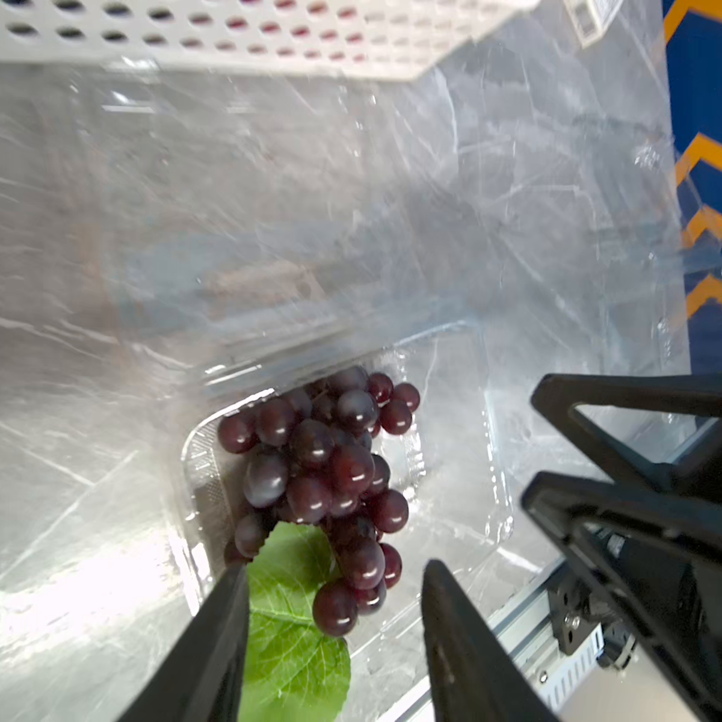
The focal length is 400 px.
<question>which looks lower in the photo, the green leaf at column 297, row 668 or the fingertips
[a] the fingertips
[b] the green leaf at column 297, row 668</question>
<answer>b</answer>
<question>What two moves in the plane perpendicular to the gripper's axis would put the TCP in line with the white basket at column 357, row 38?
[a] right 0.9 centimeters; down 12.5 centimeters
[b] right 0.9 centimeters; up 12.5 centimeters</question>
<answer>b</answer>
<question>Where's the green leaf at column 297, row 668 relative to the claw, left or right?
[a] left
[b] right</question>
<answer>a</answer>
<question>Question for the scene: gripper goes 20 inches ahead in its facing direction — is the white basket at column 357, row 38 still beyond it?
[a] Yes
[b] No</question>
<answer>b</answer>
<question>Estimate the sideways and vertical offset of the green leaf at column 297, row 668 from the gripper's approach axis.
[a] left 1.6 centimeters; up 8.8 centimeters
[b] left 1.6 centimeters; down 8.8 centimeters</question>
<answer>b</answer>
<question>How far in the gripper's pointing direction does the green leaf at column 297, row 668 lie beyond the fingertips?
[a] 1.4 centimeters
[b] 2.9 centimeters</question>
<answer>b</answer>
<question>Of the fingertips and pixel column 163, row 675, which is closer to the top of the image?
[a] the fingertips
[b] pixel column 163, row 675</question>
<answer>a</answer>
